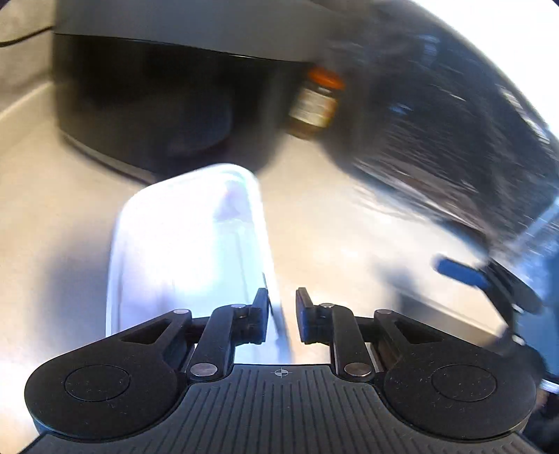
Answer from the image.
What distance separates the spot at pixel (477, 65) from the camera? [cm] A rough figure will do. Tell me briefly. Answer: I'd say 20 centimeters.
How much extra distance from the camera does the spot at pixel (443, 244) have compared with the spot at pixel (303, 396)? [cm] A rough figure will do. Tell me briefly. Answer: My estimate is 35 centimeters.
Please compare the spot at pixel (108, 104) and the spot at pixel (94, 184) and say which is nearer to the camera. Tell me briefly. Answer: The spot at pixel (108, 104) sits closer.
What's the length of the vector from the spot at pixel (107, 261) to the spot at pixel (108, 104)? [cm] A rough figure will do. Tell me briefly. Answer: Looks like 16 centimeters.
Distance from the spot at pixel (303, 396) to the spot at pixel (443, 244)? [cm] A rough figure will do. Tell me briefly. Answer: Roughly 45 centimeters in a straight line.
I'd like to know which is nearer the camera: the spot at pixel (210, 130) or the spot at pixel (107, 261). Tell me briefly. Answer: The closer one is the spot at pixel (107, 261).
